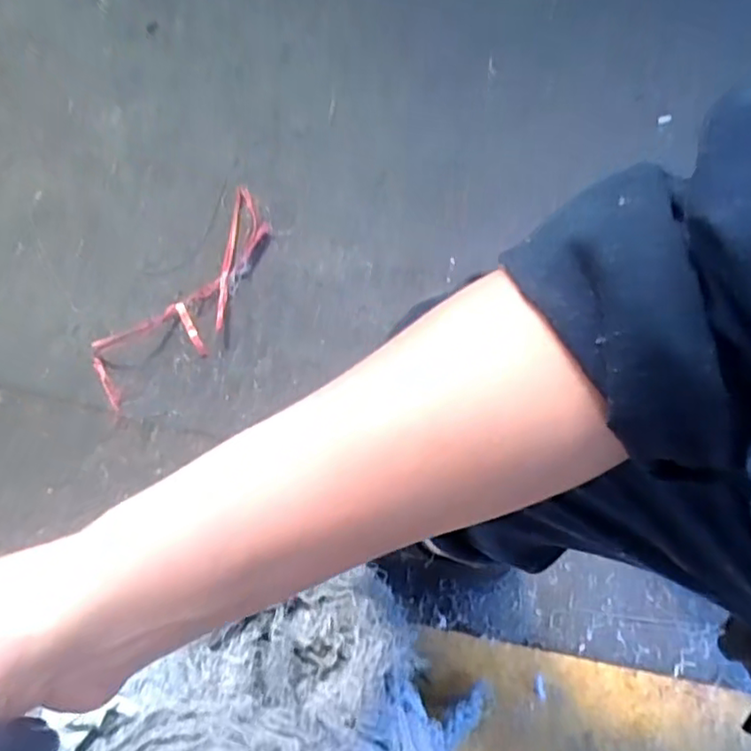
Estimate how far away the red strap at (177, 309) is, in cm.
84.4
